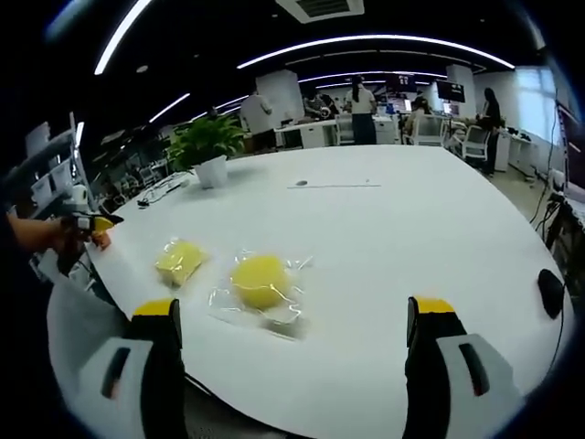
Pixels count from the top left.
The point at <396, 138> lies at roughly 262.3 centimeters from the camera.
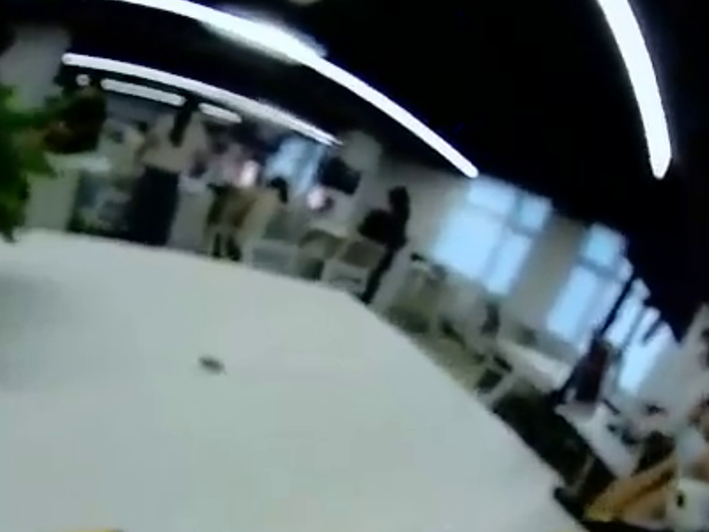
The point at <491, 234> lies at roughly 487.9 centimeters from the camera.
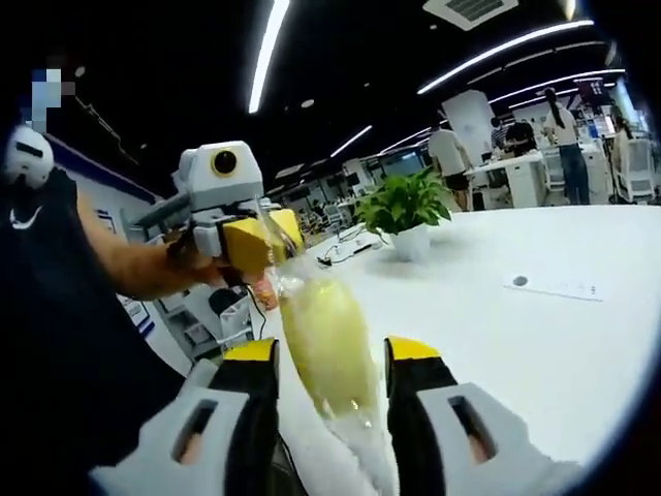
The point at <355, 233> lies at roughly 170.4 centimeters from the camera.
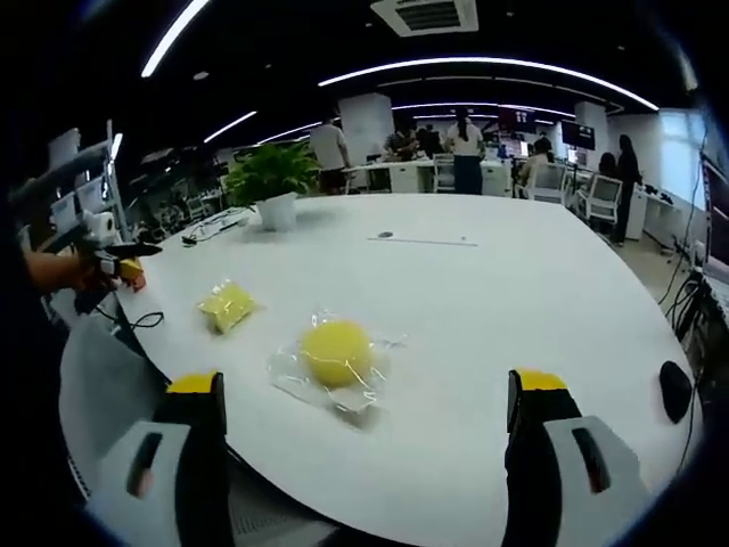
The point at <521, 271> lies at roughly 40.1 centimeters from the camera.
